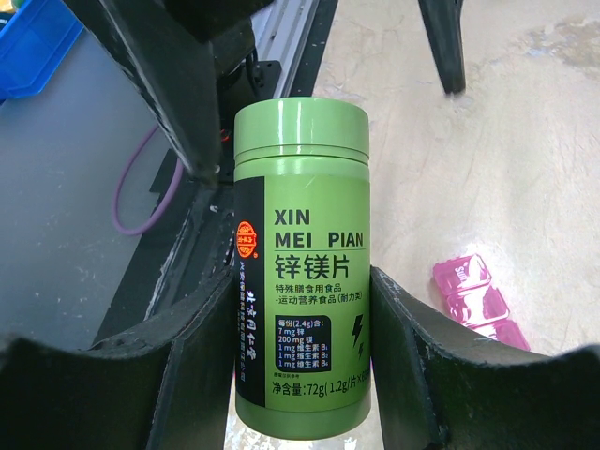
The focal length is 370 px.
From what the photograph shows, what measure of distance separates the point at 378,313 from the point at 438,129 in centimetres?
32.3

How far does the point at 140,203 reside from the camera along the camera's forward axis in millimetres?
432

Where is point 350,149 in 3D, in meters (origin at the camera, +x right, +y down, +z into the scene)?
(0.013, -0.026, 0.117)

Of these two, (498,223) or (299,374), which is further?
(498,223)

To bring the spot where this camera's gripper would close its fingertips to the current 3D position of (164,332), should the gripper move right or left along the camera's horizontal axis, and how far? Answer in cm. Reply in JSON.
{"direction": "left", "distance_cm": 3.1}

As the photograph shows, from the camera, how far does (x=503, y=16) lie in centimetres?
45.2

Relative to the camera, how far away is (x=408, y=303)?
0.104 meters

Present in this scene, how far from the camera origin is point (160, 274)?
1.232 feet

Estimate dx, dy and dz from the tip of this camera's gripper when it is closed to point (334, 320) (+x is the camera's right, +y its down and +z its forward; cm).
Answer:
(1.0, 0.9, -3.7)

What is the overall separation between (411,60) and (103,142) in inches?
16.55

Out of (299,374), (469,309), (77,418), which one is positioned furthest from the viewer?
(469,309)

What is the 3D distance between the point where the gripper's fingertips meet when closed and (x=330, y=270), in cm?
3.9

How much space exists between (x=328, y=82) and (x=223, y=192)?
195mm

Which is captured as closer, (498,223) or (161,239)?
(498,223)

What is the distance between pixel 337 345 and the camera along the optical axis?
0.370 ft

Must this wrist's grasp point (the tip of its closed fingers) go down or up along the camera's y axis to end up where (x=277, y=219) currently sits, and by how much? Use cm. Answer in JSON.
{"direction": "up", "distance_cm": 2.1}

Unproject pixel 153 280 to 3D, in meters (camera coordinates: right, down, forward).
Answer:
(-0.157, 0.051, 0.374)

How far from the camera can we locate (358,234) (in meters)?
0.119

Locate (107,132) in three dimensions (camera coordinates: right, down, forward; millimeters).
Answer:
(-280, -137, 512)

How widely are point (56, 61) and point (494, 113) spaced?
0.685 m

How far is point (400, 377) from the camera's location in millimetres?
95

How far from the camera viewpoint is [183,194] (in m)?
0.421

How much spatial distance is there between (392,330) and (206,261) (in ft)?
0.977

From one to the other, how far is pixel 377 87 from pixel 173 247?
29.9 cm

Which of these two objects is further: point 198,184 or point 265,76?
point 265,76

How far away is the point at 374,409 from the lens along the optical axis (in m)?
0.280

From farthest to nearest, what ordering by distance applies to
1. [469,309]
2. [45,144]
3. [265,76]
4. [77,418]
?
[45,144] > [265,76] > [469,309] > [77,418]
